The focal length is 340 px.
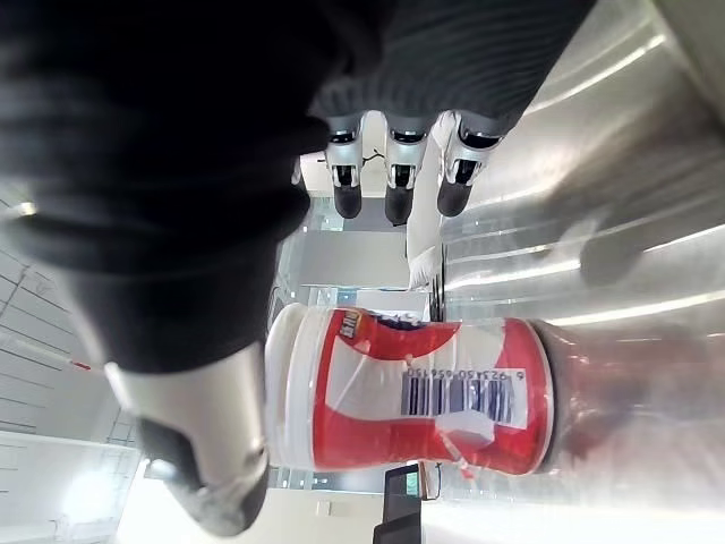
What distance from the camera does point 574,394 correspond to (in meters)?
0.090

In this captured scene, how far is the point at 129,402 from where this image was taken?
0.063 meters

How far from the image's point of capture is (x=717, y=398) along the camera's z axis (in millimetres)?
68

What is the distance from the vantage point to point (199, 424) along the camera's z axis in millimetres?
66

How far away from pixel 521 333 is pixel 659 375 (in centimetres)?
3.2

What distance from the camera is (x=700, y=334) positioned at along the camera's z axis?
73 millimetres

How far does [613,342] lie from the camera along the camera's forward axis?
0.091 m

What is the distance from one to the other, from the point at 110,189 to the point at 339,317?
0.071 metres

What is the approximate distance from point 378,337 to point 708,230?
0.081m

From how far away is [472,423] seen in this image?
93 millimetres

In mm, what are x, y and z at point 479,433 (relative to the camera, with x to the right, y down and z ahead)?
(34, 40, 92)

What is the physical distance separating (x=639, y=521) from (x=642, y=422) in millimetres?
25

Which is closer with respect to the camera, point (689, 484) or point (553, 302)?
point (689, 484)

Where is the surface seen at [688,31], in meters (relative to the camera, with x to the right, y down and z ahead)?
(0.075, -0.057, 0.074)

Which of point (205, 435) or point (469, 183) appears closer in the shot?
point (205, 435)

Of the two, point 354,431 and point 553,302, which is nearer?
point 354,431

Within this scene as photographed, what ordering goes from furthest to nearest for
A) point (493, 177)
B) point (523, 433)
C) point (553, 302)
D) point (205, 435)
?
1. point (493, 177)
2. point (553, 302)
3. point (523, 433)
4. point (205, 435)

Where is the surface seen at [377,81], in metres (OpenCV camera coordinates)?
(0.005, -0.044, 0.073)

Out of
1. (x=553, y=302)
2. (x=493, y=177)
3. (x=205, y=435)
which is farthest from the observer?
(x=493, y=177)

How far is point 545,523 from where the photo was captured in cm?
12.8

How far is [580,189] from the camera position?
0.122 m

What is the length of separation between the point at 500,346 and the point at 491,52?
0.239 ft

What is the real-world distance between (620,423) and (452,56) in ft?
0.307
